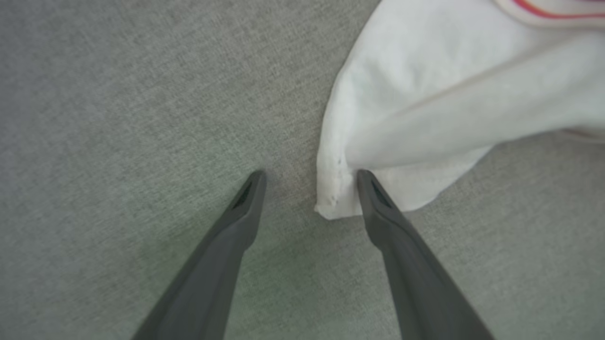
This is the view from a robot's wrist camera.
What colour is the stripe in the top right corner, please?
The stripe is red.
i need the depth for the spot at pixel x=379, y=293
About 10 centimetres from the camera.
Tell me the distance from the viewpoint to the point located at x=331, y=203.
It's roughly 9 centimetres from the lens.
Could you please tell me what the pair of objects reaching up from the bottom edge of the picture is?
Two gripper fingers
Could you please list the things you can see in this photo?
There is a white piece of cloth with a red stripe, a grey surface and two dark gripper fingers.
